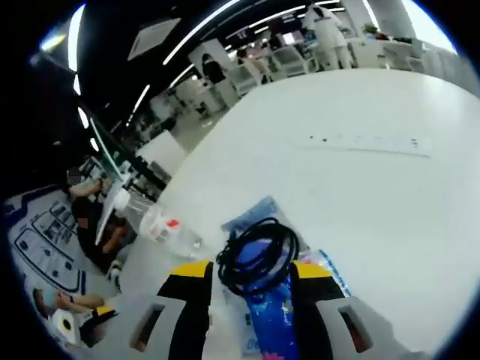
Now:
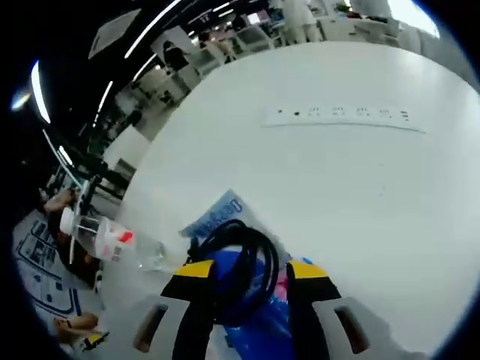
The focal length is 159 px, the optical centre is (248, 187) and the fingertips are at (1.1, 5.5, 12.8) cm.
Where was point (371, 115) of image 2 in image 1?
[390, 143]
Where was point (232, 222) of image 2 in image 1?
[267, 219]
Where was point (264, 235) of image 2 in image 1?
[291, 230]
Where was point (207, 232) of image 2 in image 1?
[245, 227]
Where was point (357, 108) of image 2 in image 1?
[378, 136]
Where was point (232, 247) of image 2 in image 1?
[267, 237]
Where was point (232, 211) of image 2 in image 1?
[268, 211]
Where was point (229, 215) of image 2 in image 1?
[265, 214]
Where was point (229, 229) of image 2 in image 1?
[263, 226]
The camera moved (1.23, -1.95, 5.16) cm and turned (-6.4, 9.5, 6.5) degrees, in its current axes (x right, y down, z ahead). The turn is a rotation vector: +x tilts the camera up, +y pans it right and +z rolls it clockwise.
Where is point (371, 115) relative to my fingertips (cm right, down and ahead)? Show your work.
Same point in image 1: (390, 143)
Lens distortion: too large to triangulate
Depth ~ 18.0 cm
Right of the camera ~ 19.9 cm
Down from the camera ~ -11.8 cm
Offset = (right, down, depth) - fingertips = (19.9, -11.8, 18.0) - (1.1, 5.5, 12.8) = (18.8, -17.3, 5.2) cm
Between the fingers? no
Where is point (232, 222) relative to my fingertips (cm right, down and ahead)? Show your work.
Same point in image 1: (267, 219)
Lens distortion: small
Corrected for the turn = (267, 219) rotated by (6.4, -9.5, -6.5) degrees = (243, 200)
Parallax in y = 200 - 222 = -22 px
Pixels from centre = 200 - 187 = 13 px
Depth = (focal length * move down - pixels from centre * move ahead) / parallax = (159 * (-1.95) - 13 * 5.16) / (-22) = (-310.05 - 67.08) / (-22) = -377.13 / (-22) = 17.1 cm
Right of the camera = (x - centre x) * depth / focal length = (232 - 248) * 17.1 / 159 = -1.7 cm
Down from the camera = (y - centre y) * depth / focal length = (222 - 187) * 17.1 / 159 = 3.8 cm
Offset = (right, down, depth) - fingertips = (-1.7, 3.8, 17.1) - (1.1, 5.5, 12.8) = (-2.8, -1.7, 4.3) cm
Between the fingers? no
